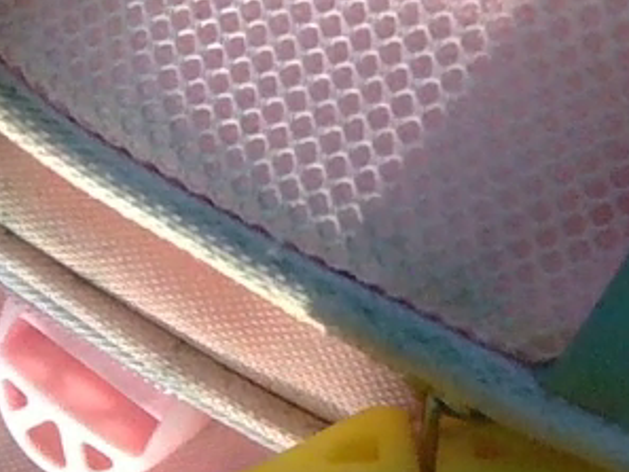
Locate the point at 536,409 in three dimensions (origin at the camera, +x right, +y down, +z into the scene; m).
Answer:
(0.020, 0.015, 0.074)

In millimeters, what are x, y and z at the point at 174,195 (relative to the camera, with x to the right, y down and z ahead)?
(-13, -4, 83)

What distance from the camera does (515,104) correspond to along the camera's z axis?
7.2 cm

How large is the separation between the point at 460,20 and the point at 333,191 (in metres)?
0.020

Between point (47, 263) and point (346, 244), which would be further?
point (47, 263)

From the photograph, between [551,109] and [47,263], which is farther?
[47,263]

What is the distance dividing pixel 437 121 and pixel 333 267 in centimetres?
1.7

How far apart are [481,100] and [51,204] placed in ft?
0.165

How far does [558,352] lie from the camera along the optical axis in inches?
2.99

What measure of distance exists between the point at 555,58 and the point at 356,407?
0.044 m

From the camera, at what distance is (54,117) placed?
8.6cm

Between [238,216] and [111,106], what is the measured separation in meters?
0.017

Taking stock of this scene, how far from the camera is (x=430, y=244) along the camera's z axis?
77 millimetres

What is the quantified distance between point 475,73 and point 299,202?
2.0 centimetres

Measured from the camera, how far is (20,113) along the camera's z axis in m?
0.086

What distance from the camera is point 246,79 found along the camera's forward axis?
0.079 m

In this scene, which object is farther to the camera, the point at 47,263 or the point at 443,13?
the point at 47,263

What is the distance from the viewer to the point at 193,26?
7.9 cm

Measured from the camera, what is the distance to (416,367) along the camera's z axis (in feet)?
0.254

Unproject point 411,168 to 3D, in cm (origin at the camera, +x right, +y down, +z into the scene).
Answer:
(0.9, -0.6, 7.5)

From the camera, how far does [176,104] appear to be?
81 mm
